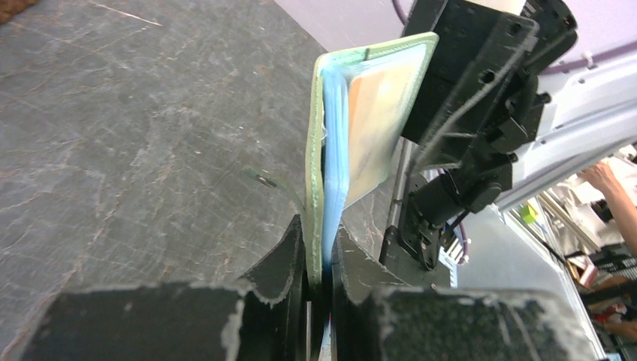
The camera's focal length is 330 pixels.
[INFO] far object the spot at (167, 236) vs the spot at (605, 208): the spot at (605, 208)
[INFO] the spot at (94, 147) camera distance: 241 mm
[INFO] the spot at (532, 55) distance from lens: 277 mm
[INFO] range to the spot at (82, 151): 233 mm
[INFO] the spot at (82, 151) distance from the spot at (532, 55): 368 mm
